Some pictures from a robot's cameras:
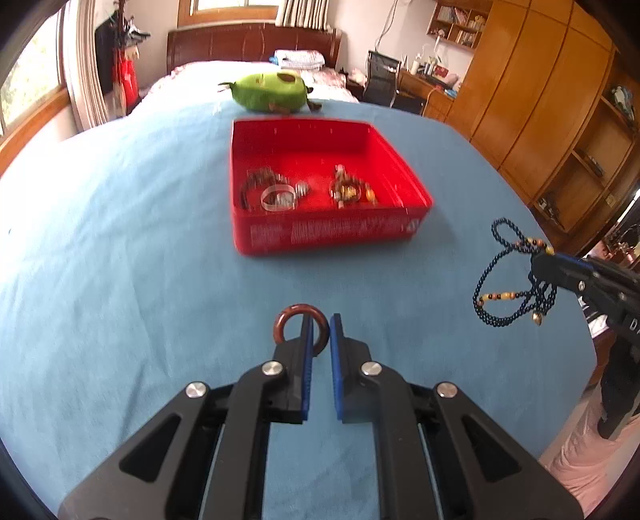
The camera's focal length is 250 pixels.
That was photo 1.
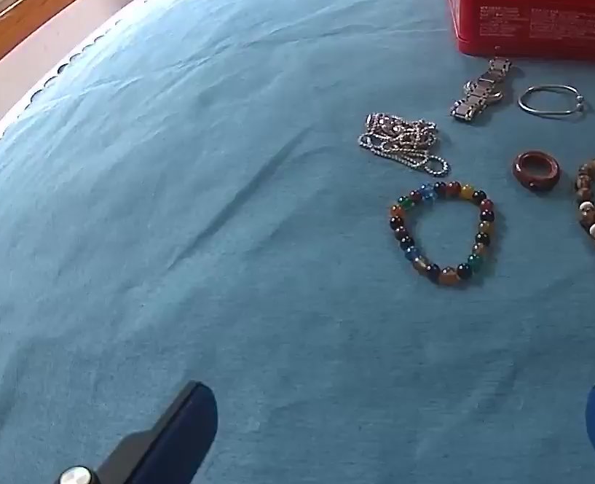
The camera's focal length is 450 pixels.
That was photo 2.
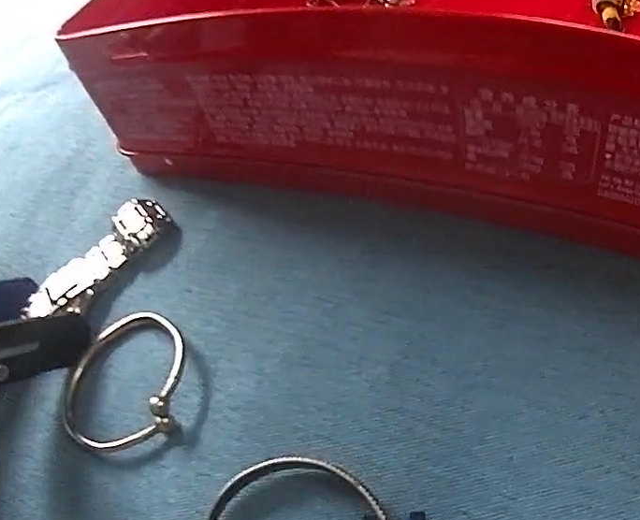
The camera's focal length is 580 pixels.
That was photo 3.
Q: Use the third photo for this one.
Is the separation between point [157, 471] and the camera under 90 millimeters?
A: no
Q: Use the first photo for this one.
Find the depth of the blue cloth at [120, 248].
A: 244 millimeters
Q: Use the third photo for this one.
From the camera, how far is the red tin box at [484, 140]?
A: 140 millimeters
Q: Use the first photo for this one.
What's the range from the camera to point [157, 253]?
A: 253 millimeters
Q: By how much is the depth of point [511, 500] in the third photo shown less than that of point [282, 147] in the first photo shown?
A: 289 millimeters
